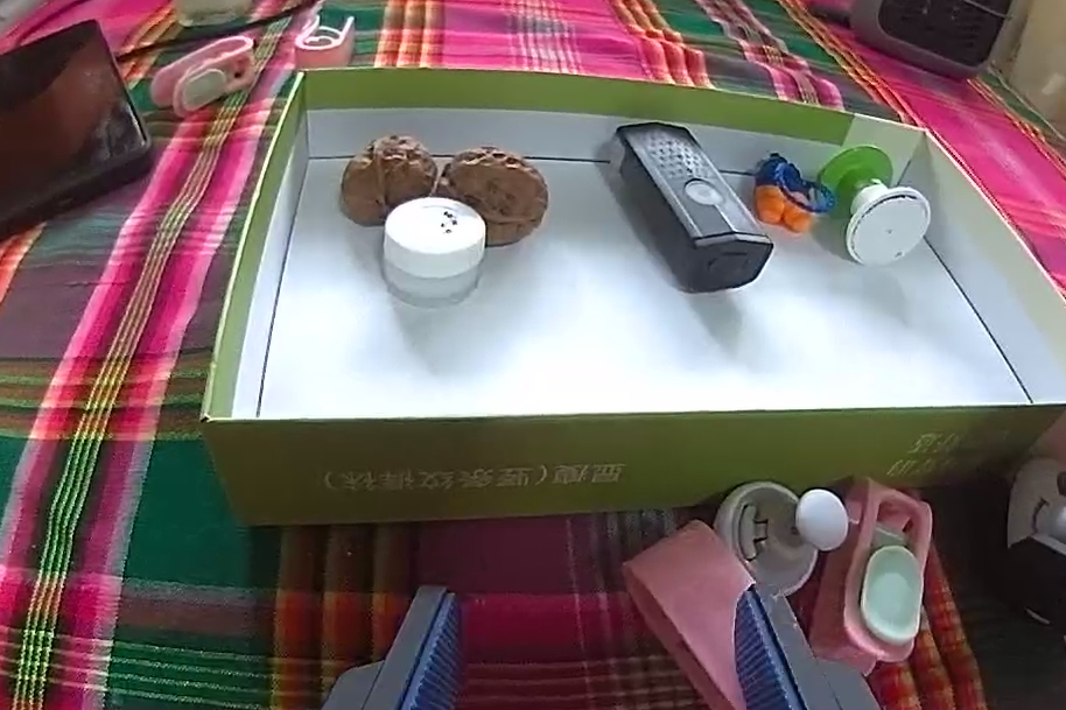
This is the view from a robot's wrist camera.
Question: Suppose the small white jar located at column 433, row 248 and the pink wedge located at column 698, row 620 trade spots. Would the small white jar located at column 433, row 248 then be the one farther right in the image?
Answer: yes

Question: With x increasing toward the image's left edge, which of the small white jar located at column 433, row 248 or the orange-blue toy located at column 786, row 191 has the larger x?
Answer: the small white jar

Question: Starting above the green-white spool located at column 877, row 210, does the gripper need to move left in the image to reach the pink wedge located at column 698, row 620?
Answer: yes

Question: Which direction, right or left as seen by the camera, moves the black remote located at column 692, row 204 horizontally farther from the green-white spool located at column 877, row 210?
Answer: left

